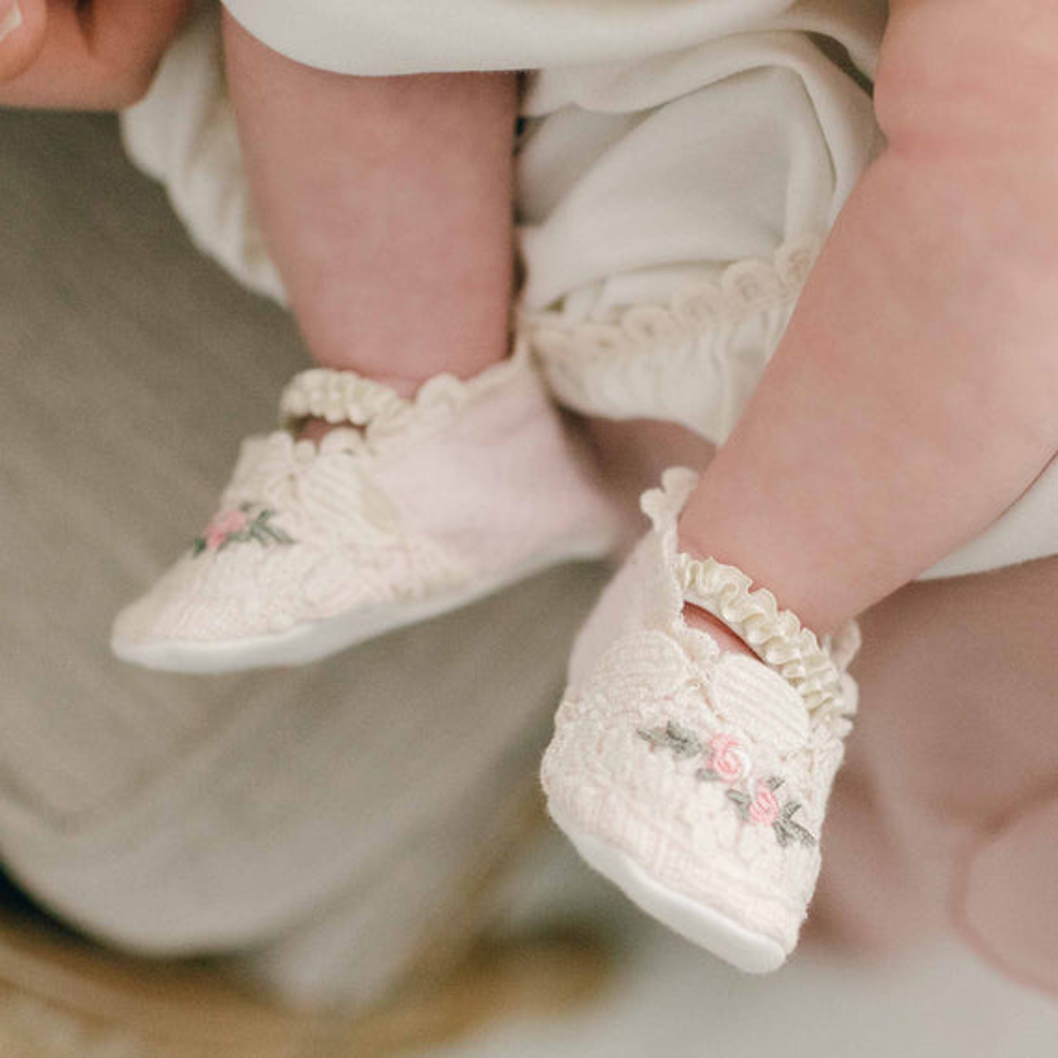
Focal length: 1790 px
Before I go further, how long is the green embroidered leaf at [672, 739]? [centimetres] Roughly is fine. 1
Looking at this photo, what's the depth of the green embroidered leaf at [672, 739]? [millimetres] 309
